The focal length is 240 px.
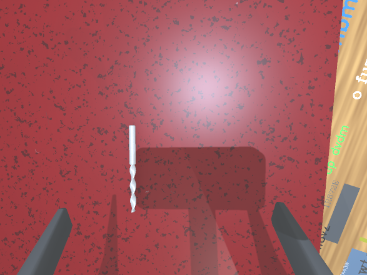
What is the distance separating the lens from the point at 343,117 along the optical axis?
0.622ft

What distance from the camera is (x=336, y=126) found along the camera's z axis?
190 millimetres

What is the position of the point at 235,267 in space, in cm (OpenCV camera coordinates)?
(4.4, 10.9, 20.3)

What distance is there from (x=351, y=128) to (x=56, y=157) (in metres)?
0.244

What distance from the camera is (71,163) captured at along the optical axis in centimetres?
20.7

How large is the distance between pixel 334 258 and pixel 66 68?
27.2 cm

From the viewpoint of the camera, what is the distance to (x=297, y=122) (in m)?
0.190

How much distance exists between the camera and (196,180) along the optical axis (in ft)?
0.656

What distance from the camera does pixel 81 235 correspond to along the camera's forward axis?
21.2 centimetres

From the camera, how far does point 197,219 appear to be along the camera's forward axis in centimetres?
20.2

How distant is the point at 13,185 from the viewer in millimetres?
213

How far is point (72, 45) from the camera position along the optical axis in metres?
0.198

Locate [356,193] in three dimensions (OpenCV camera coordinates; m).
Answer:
(0.135, 0.044, 0.194)

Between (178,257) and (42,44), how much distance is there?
21.8 cm

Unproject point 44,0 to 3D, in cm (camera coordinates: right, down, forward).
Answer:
(-11.9, -11.7, 19.7)
